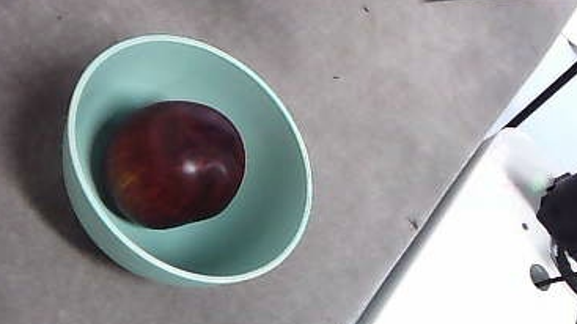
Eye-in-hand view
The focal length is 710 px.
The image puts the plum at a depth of 31.1 centimeters.
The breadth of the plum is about 6.5 centimeters.
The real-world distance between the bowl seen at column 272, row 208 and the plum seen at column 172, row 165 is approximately 6.8 centimeters.
